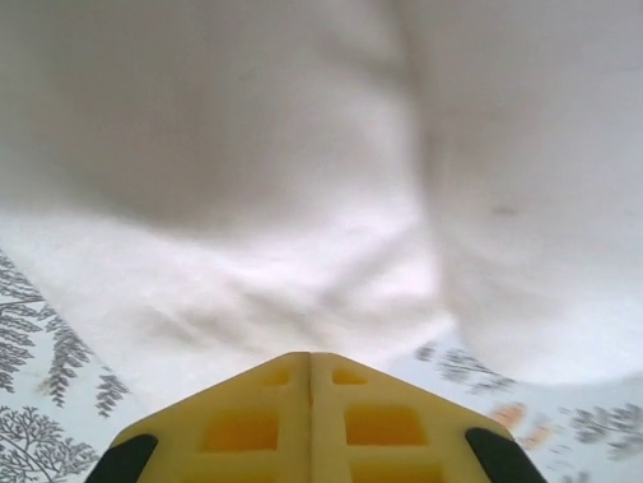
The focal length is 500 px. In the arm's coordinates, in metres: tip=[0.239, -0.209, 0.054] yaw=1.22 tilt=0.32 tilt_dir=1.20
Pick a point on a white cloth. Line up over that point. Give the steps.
White cloth: at (259, 122)
Where the gripper would land: (260, 264)
Error right in the picture ≈ 0.002 m
Error up in the picture ≈ 0.037 m
Picture right, in the arm's axes = (cos(yaw), sin(yaw)) = (cos(1.22), sin(1.22)) = (0.344, 0.939)
Picture up, in the arm's axes = (-sin(yaw), cos(yaw)) = (-0.939, 0.344)
Move = error right × picture right + error up × picture up = 0.002 × (0.344, 0.939) + 0.037 × (-0.939, 0.344) = (-0.034, 0.015) m
Target = tip + move = (0.239, -0.209) + (-0.034, 0.015) = (0.205, -0.194) m
Distance to move = √((-0.034)² + 0.015²) = 0.037 m
Lined up already (within 0.02 m)? 0.037 ≥ 0.02, so no
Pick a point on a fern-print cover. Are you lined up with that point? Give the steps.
Fern-print cover: at (7, 409)
Where the gripper would land: (260, 264)
Error right in the picture ≈ -0.068 m
Error up in the picture ≈ -0.031 m
Picture right, in the arm's axes = (cos(yaw), sin(yaw)) = (cos(1.22), sin(1.22)) = (0.344, 0.939)
Picture up, in the arm's axes = (-sin(yaw), cos(yaw)) = (-0.939, 0.344)
Move = error right × picture right + error up × picture up = -0.068 × (0.344, 0.939) + (-0.031) × (-0.939, 0.344) = (0.006, -0.075) m
Target = tip + move = (0.239, -0.209) + (0.006, -0.075) = (0.245, -0.284) m
Distance to move = √(0.006² + (-0.075)²) = 0.075 m
Lined up (within 0.02 m)? 0.075 ≥ 0.02, so no
